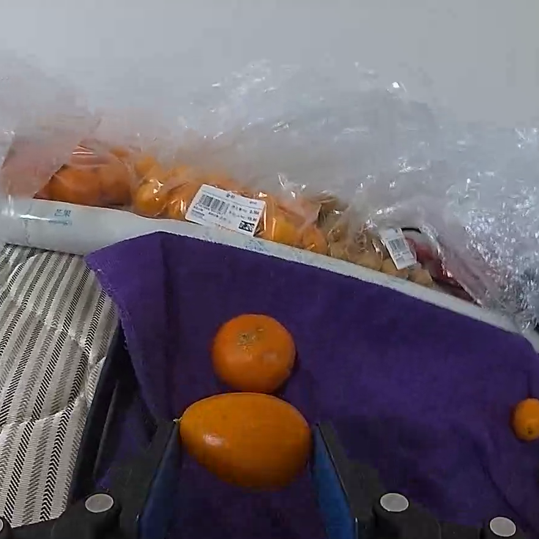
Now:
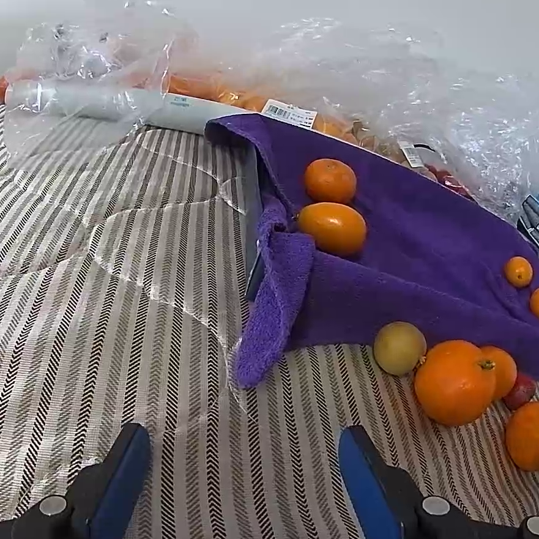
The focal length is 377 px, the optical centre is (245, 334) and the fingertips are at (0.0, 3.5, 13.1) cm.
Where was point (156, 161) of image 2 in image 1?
[15, 326]
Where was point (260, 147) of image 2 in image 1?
[126, 323]
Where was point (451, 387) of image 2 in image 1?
out of view
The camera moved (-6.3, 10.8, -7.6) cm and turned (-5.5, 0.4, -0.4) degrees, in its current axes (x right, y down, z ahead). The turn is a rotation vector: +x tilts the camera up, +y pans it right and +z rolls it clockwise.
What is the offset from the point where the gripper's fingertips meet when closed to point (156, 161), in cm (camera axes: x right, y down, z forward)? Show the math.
Same point in image 1: (15, 326)
Lens distortion: too large to triangulate
Depth ≈ 25.7 cm
Right of the camera ≈ -6.7 cm
Down from the camera ≈ -13.1 cm
Offset = (right, down, depth) - fingertips = (-6.7, -13.1, 25.7) - (0.0, 3.5, 13.1) = (-6.7, -16.6, 12.6) cm
Would closing now pinch that exact spot? no
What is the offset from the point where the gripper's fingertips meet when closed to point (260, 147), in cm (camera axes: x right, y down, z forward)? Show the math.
Same point in image 1: (126, 323)
Lens distortion: too large to triangulate
Depth ≈ 23.5 cm
Right of the camera ≈ 1.1 cm
Down from the camera ≈ -12.8 cm
Offset = (right, down, depth) - fingertips = (1.1, -12.8, 23.5) - (0.0, 3.5, 13.1) = (1.1, -16.3, 10.4) cm
Would closing now pinch that exact spot? no
